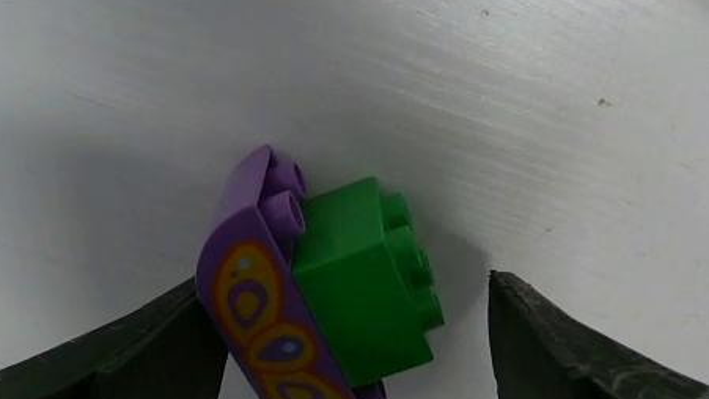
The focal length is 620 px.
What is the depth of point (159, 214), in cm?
14.4
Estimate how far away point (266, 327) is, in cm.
11.8
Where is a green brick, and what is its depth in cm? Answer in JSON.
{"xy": [362, 267], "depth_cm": 11.5}
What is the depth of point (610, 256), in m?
0.16
